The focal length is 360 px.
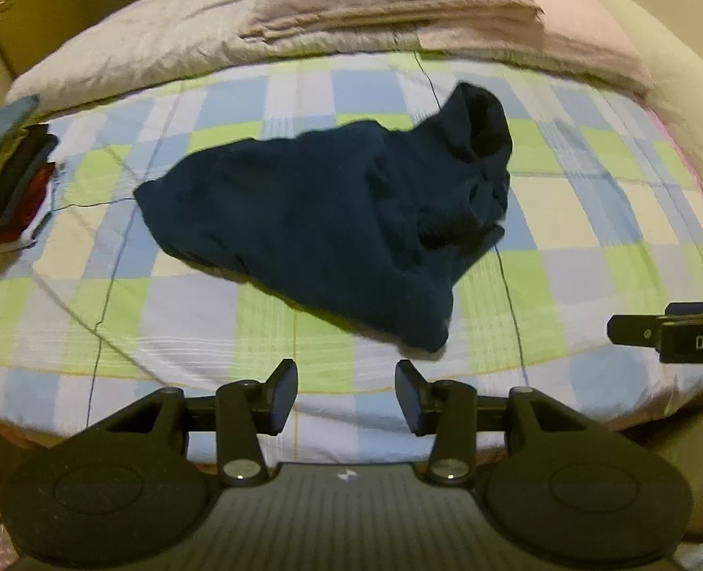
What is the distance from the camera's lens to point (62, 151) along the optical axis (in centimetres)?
60.5

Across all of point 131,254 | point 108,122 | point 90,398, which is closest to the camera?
point 90,398

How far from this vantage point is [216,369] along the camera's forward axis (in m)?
0.40

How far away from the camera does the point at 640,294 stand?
0.45 metres

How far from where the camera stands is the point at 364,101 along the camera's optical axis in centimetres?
65.1

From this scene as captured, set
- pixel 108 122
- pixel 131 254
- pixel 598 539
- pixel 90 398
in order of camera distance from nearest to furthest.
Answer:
pixel 598 539 → pixel 90 398 → pixel 131 254 → pixel 108 122

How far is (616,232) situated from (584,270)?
5.50 inches

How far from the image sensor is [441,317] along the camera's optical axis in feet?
1.34

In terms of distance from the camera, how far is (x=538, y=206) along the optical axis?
0.52 metres

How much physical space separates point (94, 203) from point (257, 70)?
47.6 centimetres

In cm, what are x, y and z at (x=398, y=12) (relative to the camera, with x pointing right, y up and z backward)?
(11.3, 65.4, -66.6)

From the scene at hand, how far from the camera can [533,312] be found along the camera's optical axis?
0.43 m

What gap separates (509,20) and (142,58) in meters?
0.90

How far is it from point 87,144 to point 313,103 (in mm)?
533

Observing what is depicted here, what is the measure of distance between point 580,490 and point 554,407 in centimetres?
3.7

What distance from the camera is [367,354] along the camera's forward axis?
0.41m

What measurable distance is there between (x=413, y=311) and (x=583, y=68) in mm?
894

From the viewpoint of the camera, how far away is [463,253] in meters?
0.47

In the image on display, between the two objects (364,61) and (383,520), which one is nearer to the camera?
(383,520)

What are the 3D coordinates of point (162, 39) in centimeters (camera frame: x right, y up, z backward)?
(-47.5, 62.0, -64.6)

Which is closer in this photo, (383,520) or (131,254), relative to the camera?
(383,520)

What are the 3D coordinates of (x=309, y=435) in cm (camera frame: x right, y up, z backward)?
(-4.6, -16.5, -36.8)
